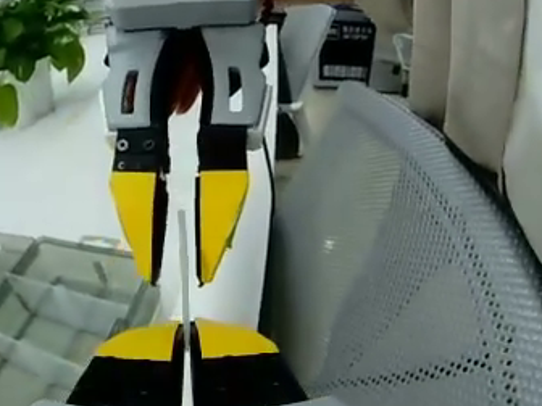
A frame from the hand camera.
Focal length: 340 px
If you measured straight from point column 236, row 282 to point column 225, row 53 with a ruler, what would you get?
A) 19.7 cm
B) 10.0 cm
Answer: A
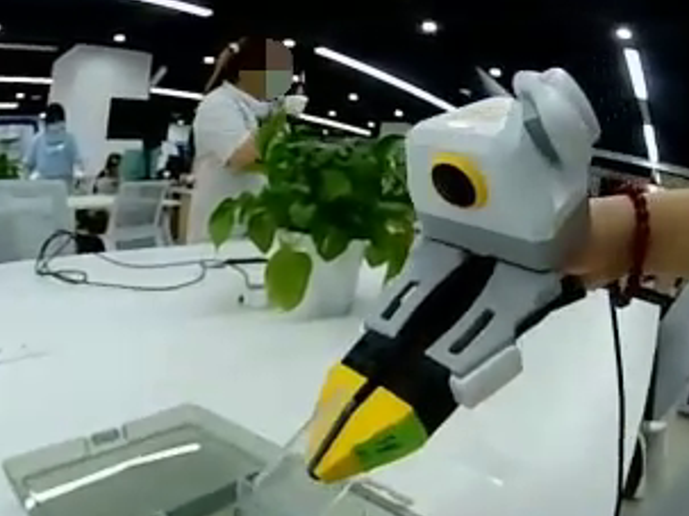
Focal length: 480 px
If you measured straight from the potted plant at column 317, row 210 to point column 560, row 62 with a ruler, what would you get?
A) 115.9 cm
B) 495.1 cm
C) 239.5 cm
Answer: B
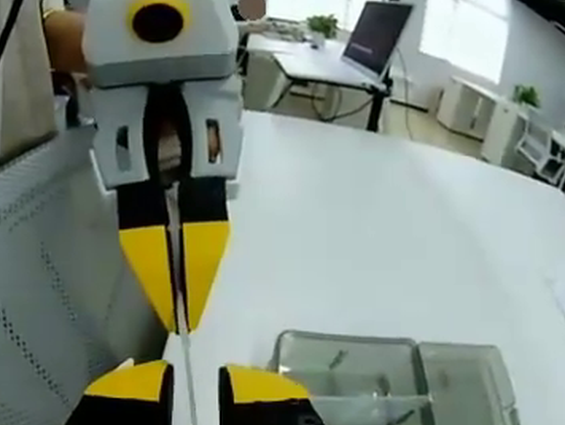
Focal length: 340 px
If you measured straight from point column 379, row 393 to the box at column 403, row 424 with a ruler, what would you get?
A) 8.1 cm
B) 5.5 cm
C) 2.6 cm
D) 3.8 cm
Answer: D
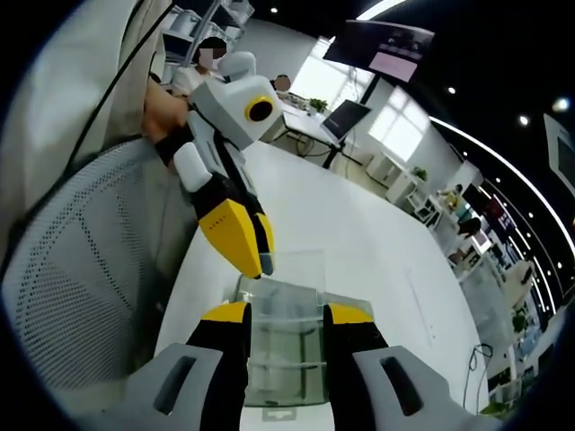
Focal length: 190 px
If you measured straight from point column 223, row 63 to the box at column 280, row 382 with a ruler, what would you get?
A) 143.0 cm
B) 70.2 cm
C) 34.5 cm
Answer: C
